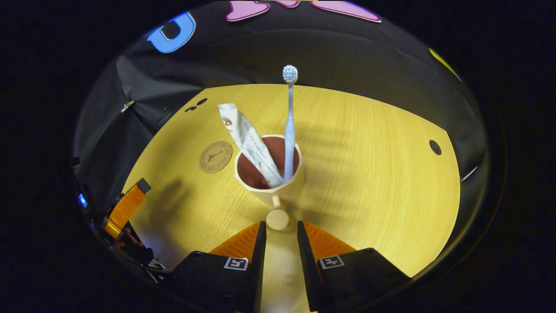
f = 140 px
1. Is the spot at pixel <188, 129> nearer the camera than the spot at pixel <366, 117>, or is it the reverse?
the spot at pixel <366, 117>
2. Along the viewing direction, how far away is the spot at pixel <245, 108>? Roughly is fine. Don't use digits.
three hundred eighty-six millimetres
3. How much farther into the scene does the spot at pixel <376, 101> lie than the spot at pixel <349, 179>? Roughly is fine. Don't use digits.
ninety-one millimetres
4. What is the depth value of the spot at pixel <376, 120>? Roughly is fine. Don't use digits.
two hundred seventy-two millimetres
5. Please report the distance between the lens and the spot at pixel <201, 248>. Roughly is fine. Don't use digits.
one hundred eighty-eight millimetres
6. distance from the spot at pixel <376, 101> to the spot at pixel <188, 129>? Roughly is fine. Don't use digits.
six hundred twenty millimetres
